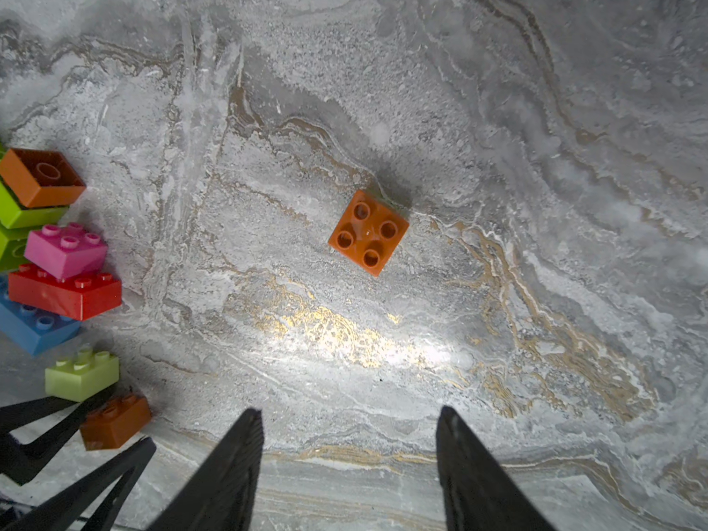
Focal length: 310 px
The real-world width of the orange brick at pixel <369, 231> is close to 31 millimeters.
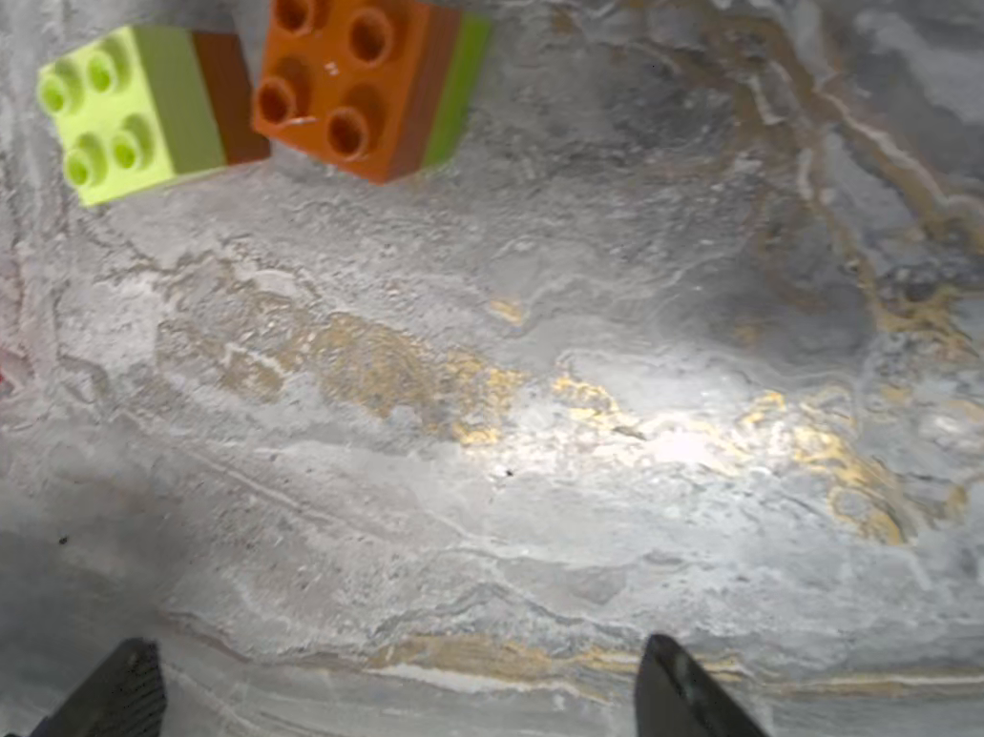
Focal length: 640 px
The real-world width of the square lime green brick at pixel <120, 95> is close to 36 millimeters.
